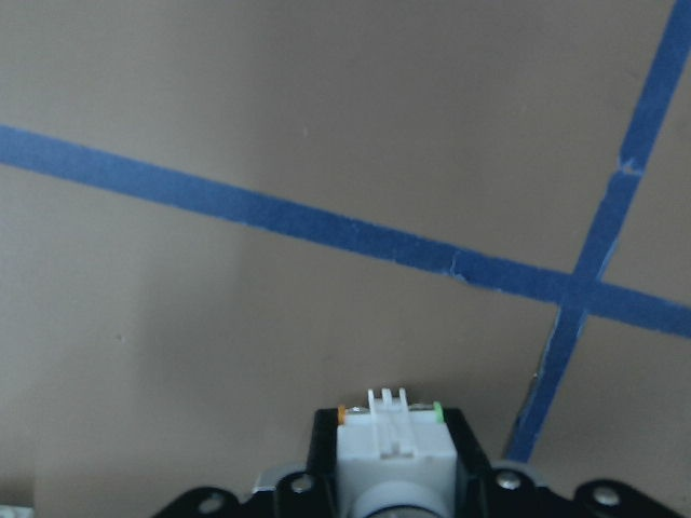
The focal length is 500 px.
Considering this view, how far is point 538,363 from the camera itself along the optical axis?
0.532 feet

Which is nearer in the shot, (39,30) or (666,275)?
(39,30)

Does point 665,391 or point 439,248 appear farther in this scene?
point 665,391

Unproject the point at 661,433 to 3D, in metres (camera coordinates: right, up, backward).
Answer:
(0.108, -0.062, -0.174)

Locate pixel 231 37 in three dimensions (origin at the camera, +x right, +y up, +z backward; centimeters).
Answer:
(-3.1, 5.7, -13.0)

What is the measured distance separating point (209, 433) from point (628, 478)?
14.6cm

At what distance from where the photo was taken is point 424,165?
144 mm

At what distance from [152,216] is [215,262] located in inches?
0.84

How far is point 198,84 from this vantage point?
13.2 centimetres

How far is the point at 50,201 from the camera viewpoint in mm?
134

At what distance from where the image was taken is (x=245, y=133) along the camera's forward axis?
13.6cm

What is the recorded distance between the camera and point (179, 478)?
0.158 m

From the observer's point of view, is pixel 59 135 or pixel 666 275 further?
pixel 666 275

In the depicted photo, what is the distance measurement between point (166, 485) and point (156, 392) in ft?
0.107

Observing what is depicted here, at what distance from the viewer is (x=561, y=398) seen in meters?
0.166

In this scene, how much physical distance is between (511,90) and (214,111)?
0.272 feet

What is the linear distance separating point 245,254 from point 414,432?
6.9 cm

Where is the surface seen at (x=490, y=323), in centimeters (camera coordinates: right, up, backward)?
(4.4, -2.1, -15.7)

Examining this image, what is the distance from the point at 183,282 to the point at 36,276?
0.130 ft

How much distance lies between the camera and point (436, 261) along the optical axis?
0.150 m

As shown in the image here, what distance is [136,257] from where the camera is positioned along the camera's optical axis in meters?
0.141
